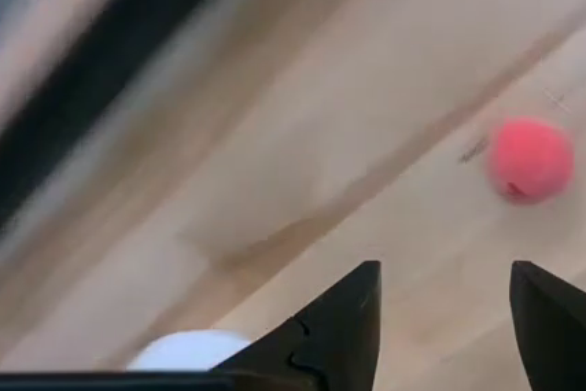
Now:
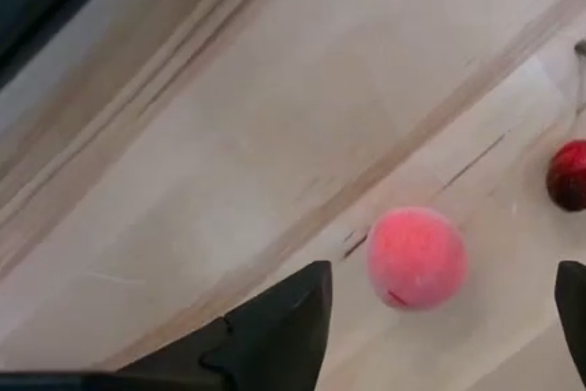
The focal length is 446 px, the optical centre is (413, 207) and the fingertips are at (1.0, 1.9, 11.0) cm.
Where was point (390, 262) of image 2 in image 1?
[511, 160]
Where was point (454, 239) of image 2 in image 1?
[567, 143]
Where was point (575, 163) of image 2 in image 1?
out of view
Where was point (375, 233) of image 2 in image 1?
[496, 137]
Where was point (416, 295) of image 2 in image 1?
[532, 188]
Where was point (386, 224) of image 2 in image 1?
[506, 129]
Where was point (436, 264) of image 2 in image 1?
[551, 163]
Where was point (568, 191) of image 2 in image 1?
out of view
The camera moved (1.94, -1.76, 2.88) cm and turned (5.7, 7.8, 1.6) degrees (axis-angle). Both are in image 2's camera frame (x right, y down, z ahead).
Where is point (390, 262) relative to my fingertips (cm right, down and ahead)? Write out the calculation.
Same point in image 1: (511, 160)
Lens distortion: small
Corrected for the turn = (511, 160) rotated by (-5.7, -7.8, -1.6) degrees = (448, 203)
Shift in y = 203 - 262 = -59 px
Pixels from centre = 203 - 207 = -4 px
Depth = (focal length * move down - pixels from centre * move ahead) / shift = (446 * (-1.76) - (-4) * 2.88) / (-59) = (-784.96 - (-11.52)) / (-59) = -773.44 / (-59) = 13.1 cm
Right of the camera = (x - centre x) * depth / focal length = (390 - 413) * 13.1 / 446 = -0.7 cm
Down from the camera = (y - centre y) * depth / focal length = (262 - 207) * 13.1 / 446 = 1.6 cm
Offset = (right, down, depth) - fingertips = (-0.7, 1.6, 13.1) - (1.0, 1.9, 11.0) = (-1.7, -0.3, 2.1) cm
Would the fingertips close on that exact spot? no
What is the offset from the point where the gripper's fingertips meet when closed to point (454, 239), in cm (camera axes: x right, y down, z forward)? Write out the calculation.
Same point in image 1: (567, 143)
Lens distortion: small
Corrected for the turn = (567, 143) rotated by (-5.7, -7.8, -1.6) degrees = (499, 186)
Shift in y = 186 - 239 = -53 px
Pixels from centre = 186 - 207 = -21 px
Depth = (focal length * move down - pixels from centre * move ahead) / shift = (446 * (-1.76) - (-21) * 2.88) / (-53) = (-784.96 - (-60.48)) / (-53) = -724.48 / (-53) = 13.7 cm
Right of the camera = (x - centre x) * depth / focal length = (454 - 413) * 13.7 / 446 = 1.3 cm
Down from the camera = (y - centre y) * depth / focal length = (239 - 207) * 13.7 / 446 = 1.0 cm
Offset = (right, down, depth) - fingertips = (1.3, 1.0, 13.7) - (1.0, 1.9, 11.0) = (0.3, -0.9, 2.7) cm
Would the fingertips close on that exact spot? no
